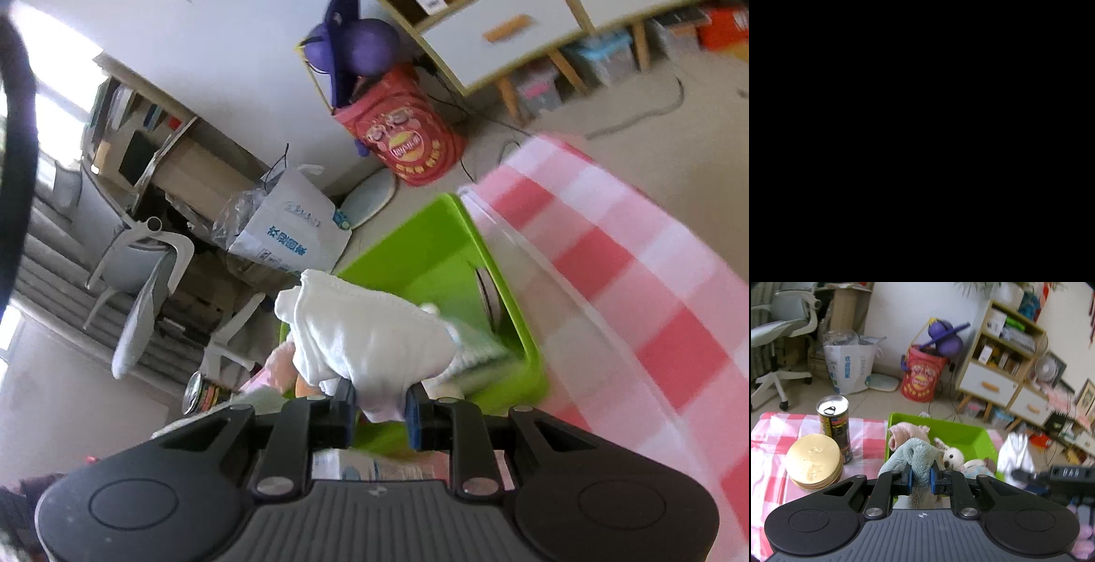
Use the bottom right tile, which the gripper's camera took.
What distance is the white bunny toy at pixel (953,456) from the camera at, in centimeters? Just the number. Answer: 31.9
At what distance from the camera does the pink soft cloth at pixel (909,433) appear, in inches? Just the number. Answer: 12.0
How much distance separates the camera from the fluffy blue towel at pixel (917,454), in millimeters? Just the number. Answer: 126
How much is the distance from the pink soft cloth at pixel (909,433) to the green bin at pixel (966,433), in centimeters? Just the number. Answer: 16.3
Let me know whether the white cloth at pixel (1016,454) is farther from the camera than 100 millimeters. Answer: yes
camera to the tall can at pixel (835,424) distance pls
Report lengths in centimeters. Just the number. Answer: 21.4
